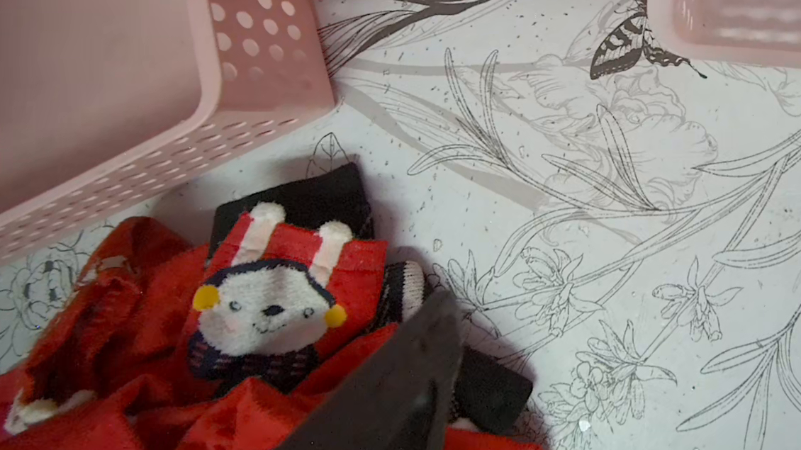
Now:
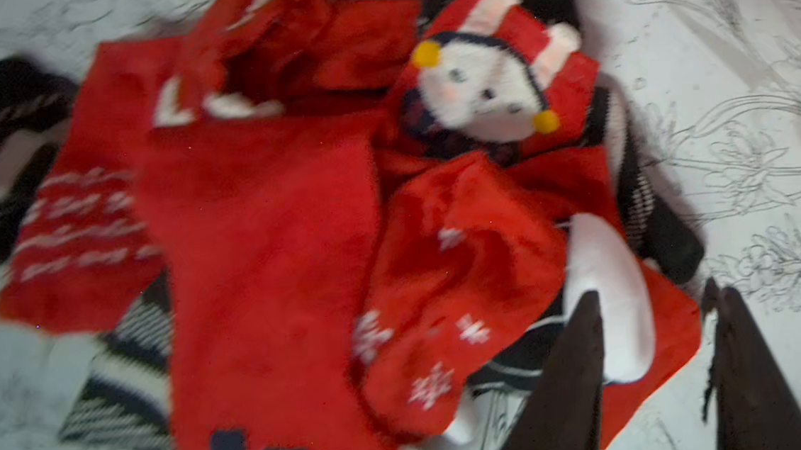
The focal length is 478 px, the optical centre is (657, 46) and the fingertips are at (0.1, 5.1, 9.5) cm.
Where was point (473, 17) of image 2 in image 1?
[242, 248]
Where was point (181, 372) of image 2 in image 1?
out of view
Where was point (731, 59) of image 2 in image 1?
[509, 191]
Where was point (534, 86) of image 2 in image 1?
[317, 287]
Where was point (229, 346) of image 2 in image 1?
out of view
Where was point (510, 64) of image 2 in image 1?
[292, 275]
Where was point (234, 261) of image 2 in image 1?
out of view
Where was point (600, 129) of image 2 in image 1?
[399, 303]
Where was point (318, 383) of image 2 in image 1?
out of view
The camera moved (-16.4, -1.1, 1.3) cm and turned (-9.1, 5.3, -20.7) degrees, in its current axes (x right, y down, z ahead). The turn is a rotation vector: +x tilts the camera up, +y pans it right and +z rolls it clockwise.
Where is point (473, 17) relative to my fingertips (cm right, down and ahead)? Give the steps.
Same point in image 1: (242, 248)
Lens distortion: small
Without the rotation = (242, 248) rotated by (9.1, -5.3, 20.7) degrees = (137, 5)
Disparity in x = 137 - 473 = -336 px
Pixels from centre = 137 - 657 = -520 px
Depth = (focal length · move right - pixels from centre · move ahead) / disparity = (478 · (-16.4) - (-520) · 1.3) / (-336) = (-7839.2 - (-676)) / (-336) = -7163.2 / (-336) = 21.3 cm
Right of the camera = (x - centre x) · depth / focal length = (473 - 657) · 21.3 / 478 = -8.2 cm
Down from the camera = (y - centre y) · depth / focal length = (17 - 46) · 21.3 / 478 = -1.3 cm
Offset = (right, down, depth) - fingertips = (-8.2, -1.3, 21.3) - (0.1, 5.1, 9.5) = (-8.3, -6.4, 11.8) cm
Would closing now pinch that exact spot? no
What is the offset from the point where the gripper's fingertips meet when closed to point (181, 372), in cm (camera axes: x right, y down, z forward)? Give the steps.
Same point in image 1: out of view, so can't triangulate
Depth ≈ 18.0 cm
Right of the camera ≈ -18.0 cm
Down from the camera ≈ 11.5 cm
Offset = (right, down, depth) - fingertips = (-18.0, 11.5, 18.0) - (0.1, 5.1, 9.5) = (-18.1, 6.4, 8.5) cm
Would closing now pinch that exact spot? no
